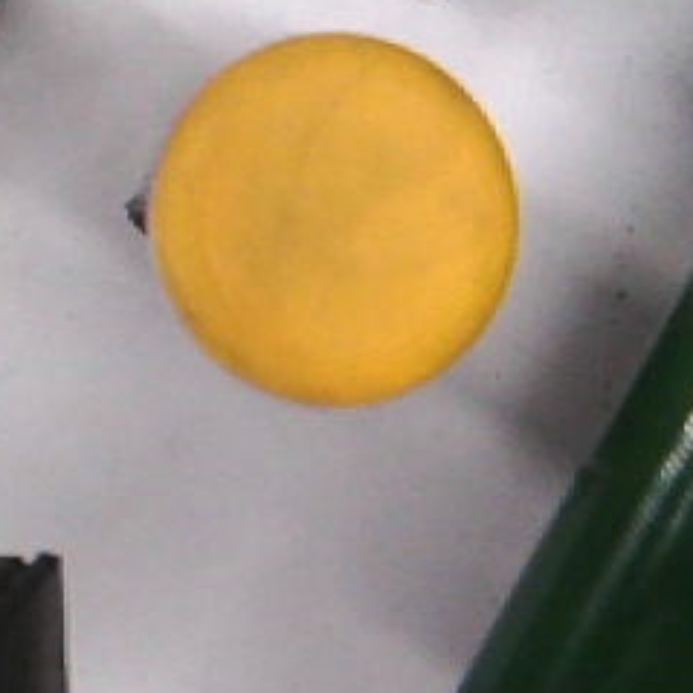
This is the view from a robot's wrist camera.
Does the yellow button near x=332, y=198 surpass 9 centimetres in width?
Nope
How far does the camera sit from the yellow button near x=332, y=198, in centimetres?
14.6
